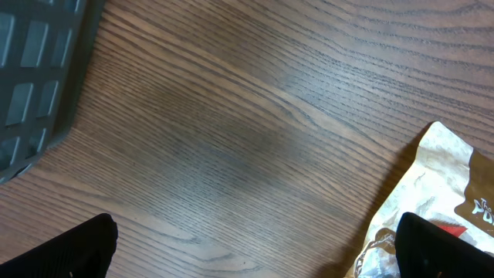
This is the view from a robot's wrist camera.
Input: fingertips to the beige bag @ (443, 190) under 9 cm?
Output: nope
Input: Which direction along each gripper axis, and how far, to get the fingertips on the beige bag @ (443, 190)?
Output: 15.0 cm to the right, then 4.6 cm down, then 8.3 cm forward
